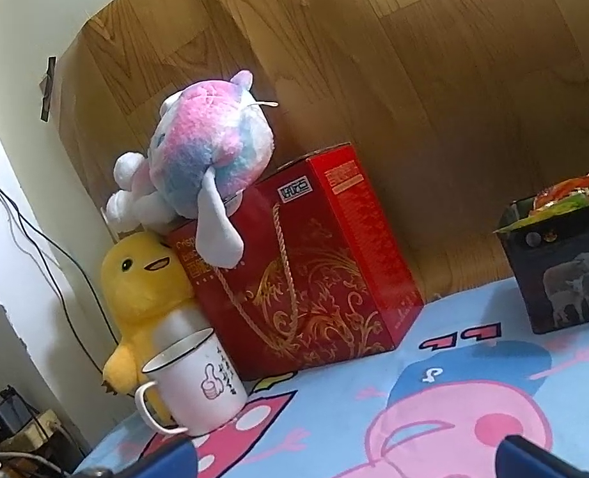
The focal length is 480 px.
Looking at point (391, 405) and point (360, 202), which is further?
point (360, 202)

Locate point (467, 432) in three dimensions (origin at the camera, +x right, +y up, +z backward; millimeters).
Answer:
(104, -115, -256)

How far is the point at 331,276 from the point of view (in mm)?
444

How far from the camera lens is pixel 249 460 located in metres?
0.353

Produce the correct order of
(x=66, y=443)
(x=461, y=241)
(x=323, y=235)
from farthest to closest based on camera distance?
(x=66, y=443) → (x=461, y=241) → (x=323, y=235)

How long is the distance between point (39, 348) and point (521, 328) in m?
0.691

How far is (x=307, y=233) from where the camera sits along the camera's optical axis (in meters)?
0.443

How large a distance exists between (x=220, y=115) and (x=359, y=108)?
15.4 cm

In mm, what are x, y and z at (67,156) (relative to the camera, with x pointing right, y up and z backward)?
(-363, 145, -696)

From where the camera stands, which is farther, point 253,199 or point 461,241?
point 461,241

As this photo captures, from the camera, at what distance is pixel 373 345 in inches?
17.51

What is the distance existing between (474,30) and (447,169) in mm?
157

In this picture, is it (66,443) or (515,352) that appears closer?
(515,352)

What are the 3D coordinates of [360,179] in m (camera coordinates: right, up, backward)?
(0.066, 0.061, -0.483)

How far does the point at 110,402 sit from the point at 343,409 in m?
0.524

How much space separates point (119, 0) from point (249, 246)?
412mm

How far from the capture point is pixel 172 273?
0.529 m

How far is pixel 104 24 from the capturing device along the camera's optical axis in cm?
58.9

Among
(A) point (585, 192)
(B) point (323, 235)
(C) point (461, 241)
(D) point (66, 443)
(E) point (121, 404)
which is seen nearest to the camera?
(A) point (585, 192)

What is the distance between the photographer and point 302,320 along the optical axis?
18.75 inches

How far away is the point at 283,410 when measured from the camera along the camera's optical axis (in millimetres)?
415

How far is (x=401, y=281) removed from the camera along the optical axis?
0.483m

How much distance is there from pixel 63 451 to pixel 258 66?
2.042 ft
